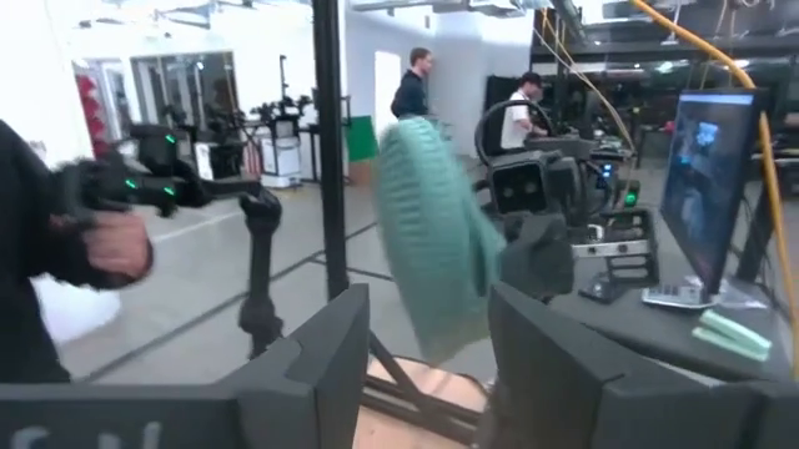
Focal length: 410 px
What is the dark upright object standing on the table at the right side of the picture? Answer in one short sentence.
It is a computer monitor with its screen switched on.
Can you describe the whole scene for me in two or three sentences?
This is a bright, open workshop or lab with robot arms and other equipment around the room. A teal slide sandal is up in the middle of the view, with dark gripper fingers in the foreground and a table with a monitor on the right. Two people stand in the background, and part of another person in dark clothing is visible on the left.
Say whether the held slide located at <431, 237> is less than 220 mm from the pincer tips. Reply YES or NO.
YES
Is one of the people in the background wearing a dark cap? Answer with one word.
Yes
